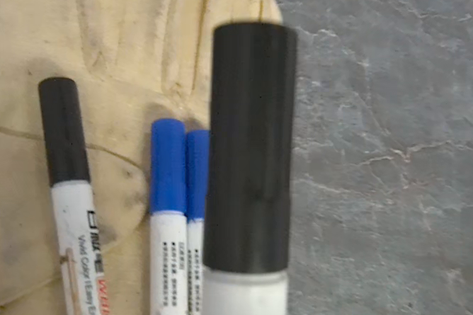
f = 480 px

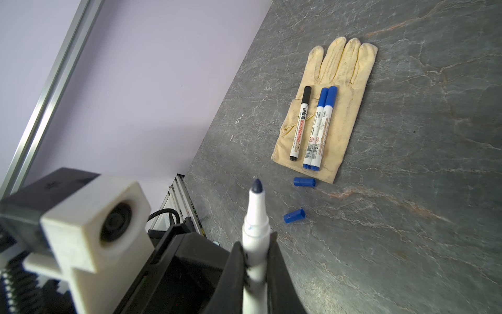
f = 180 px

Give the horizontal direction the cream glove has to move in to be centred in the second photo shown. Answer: left
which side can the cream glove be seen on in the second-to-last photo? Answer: left
